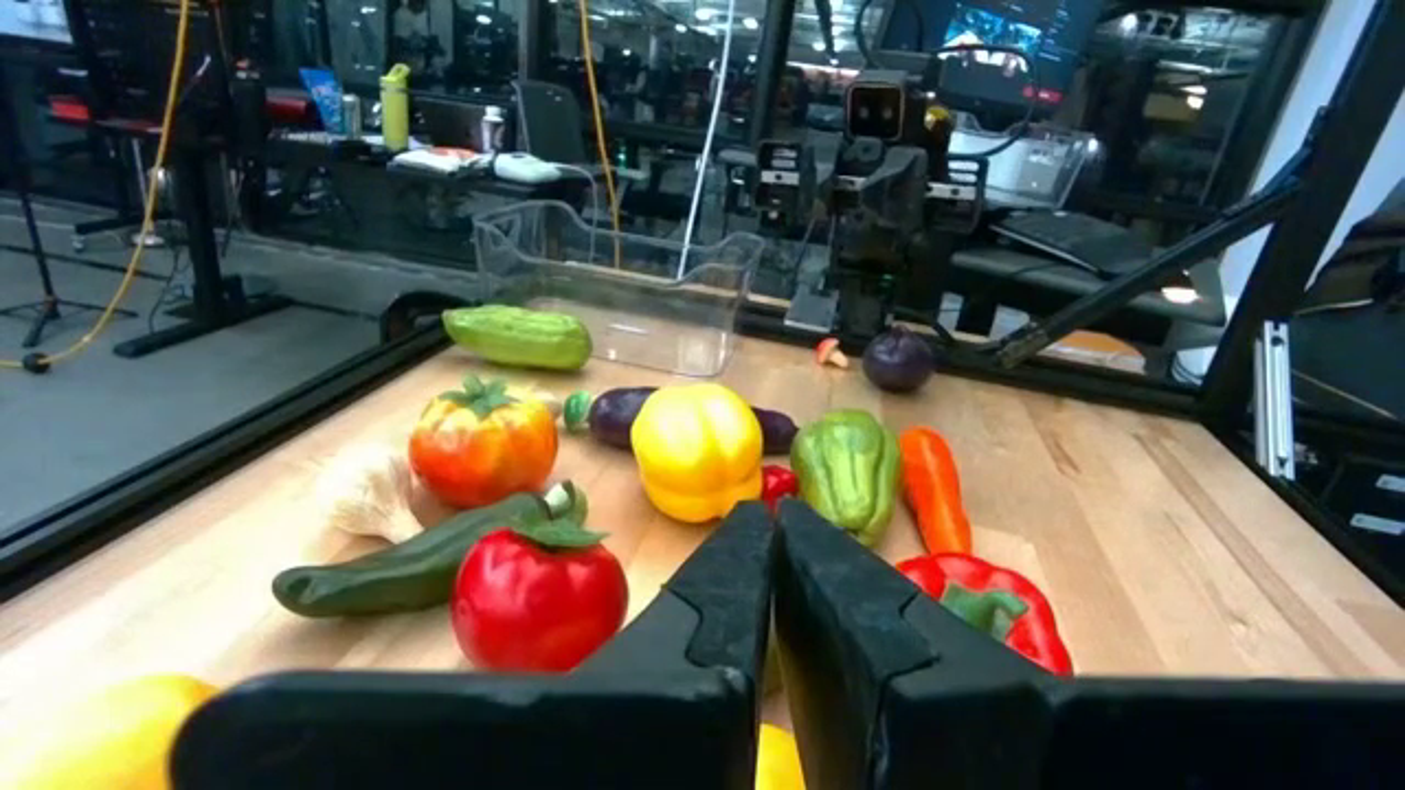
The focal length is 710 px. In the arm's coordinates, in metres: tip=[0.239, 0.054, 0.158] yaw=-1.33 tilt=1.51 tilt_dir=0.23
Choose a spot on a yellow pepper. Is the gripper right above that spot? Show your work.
Yellow pepper: pixel (694, 435)
Where the gripper would land: below the image
Offset right in the image ≈ -0.003 m
Offset up in the image ≈ 0.273 m
Image right, in the arm's axes = (cos(yaw), sin(yaw)) = (cos(-1.33), sin(-1.33)) = (0.238, -0.971)
Image up, in the arm's axes = (-sin(yaw), cos(yaw)) = (0.971, 0.238)
Move = offset right * image right + offset up * image up = -0.003 * (0.238, -0.971) + 0.273 * (0.971, 0.238) = (0.264, 0.068) m
New position = tip + move = (0.239, 0.054) + (0.264, 0.068) = (0.503, 0.122) m
Distance to move = sqrt(0.264^2 + 0.068^2) = 0.273 m
Lined up (within 0.02 m)? 0.273 >= 0.02, so no
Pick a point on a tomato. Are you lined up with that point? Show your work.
Tomato: pixel (486, 435)
Where the gripper would land: below the image
Offset right in the image ≈ -0.117 m
Offset up in the image ≈ 0.255 m
Image right, in the arm's axes = (cos(yaw), sin(yaw)) = (cos(-1.33), sin(-1.33)) = (0.238, -0.971)
Image up, in the arm's axes = (-sin(yaw), cos(yaw)) = (0.971, 0.238)
Move = offset right * image right + offset up * image up = -0.117 * (0.238, -0.971) + 0.255 * (0.971, 0.238) = (0.220, 0.174) m
New position = tip + move = (0.239, 0.054) + (0.220, 0.174) = (0.459, 0.228) m
Distance to move = sqrt(0.220^2 + 0.174^2) = 0.280 m
Lined up (within 0.02 m)? 0.280 >= 0.02, so no
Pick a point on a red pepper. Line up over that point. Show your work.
Red pepper: pixel (982, 591)
Where the gripper would land: below the image
Offset right in the image ≈ 0.112 m
Offset up in the image ≈ 0.134 m
Image right, in the arm's axes = (cos(yaw), sin(yaw)) = (cos(-1.33), sin(-1.33)) = (0.238, -0.971)
Image up, in the arm's axes = (-sin(yaw), cos(yaw)) = (0.971, 0.238)
Move = offset right * image right + offset up * image up = 0.112 * (0.238, -0.971) + 0.134 * (0.971, 0.238) = (0.157, -0.077) m
New position = tip + move = (0.239, 0.054) + (0.157, -0.077) = (0.396, -0.023) m
Distance to move = sqrt(0.157^2 + (-0.077)^2) = 0.175 m
Lined up to begin with (within 0.02 m)? 0.175 >= 0.02, so no
